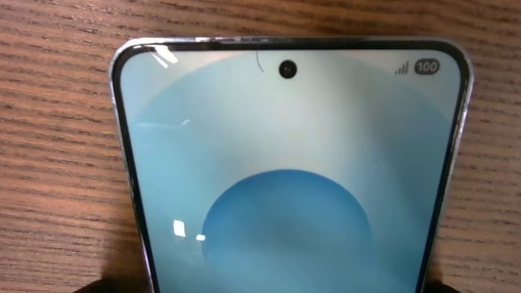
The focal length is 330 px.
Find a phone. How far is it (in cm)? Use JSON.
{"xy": [290, 133], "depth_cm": 6.8}
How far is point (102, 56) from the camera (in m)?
0.071
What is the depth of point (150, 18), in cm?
6.8
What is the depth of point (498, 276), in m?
0.094
